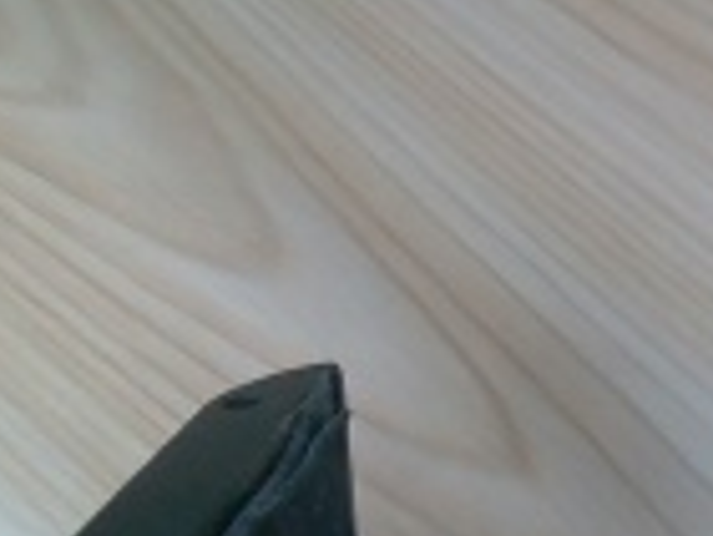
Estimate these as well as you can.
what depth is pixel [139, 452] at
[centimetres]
I'd say 12.7 centimetres.
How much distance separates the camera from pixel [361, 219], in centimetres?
Its depth is about 14.0 centimetres.
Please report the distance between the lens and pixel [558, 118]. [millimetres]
It's about 145 millimetres away.
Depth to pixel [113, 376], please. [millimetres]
Roughly 132 millimetres from the viewpoint.
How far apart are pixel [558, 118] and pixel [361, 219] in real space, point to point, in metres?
Around 0.030 metres, point to point.
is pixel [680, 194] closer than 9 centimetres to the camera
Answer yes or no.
no
